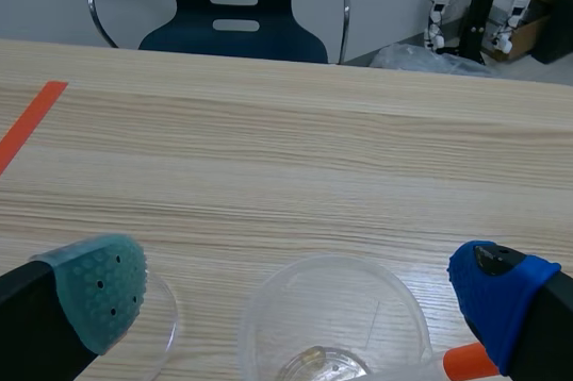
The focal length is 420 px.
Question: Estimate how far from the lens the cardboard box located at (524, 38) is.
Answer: Approximately 173.0 centimetres.

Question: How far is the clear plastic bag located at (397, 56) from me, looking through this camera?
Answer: The clear plastic bag located at (397, 56) sits about 153.9 centimetres away.

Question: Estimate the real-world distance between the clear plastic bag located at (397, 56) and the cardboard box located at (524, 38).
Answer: Straight line: 61.6 centimetres.

